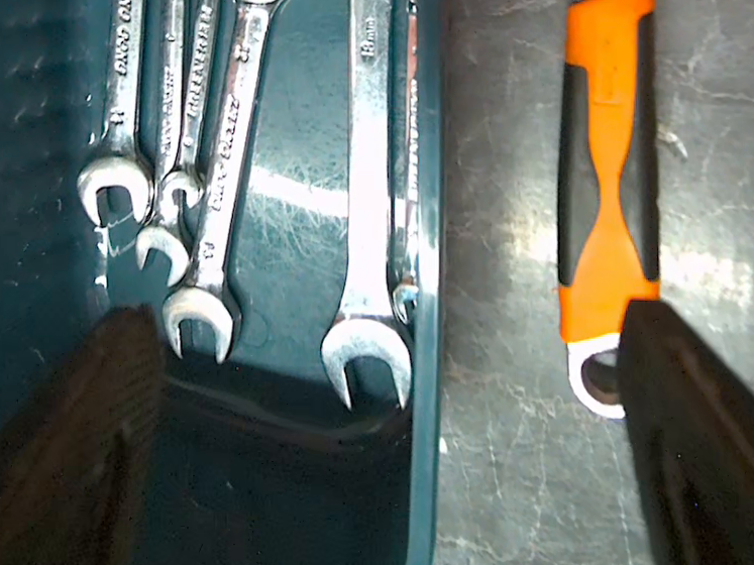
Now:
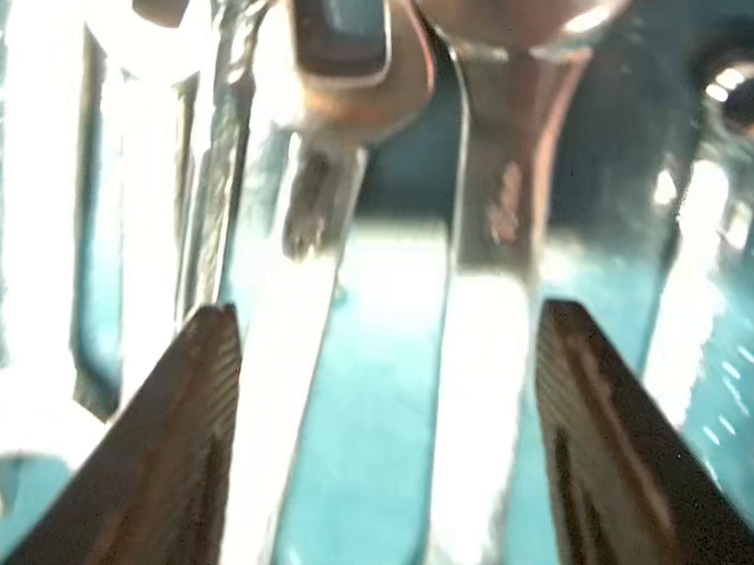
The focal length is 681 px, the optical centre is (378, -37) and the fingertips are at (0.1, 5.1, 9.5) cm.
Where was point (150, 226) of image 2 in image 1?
[172, 53]
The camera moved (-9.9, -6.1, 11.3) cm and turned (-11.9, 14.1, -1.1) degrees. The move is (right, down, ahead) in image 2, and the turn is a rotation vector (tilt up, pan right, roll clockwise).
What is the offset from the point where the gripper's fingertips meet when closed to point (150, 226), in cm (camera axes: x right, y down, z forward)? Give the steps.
In image 1: (172, 53)
Lens distortion: small
Without the rotation = (172, 53) rotated by (11.9, -14.1, 1.1) degrees = (-29, -94)
Shift in y = -94 − 226 = -320 px
Pixels from centre = -94 − (-37) = -57 px
Depth = (focal length × move down − pixels from centre × move ahead) ÷ shift = (681 × (-6.1) − (-57) × 11.3) ÷ (-320) = (-4154.1 − (-644.1)) ÷ (-320) = -3510 ÷ (-320) = 11.0 cm
Right of the camera ≈ -3.7 cm
Down from the camera ≈ 4.0 cm
Offset = (right, down, depth) − fingertips = (-3.7, 4.0, 11.0) − (0.1, 5.1, 9.5) = (-3.8, -1.1, 1.5) cm
Is that point where the fingertips would close? no
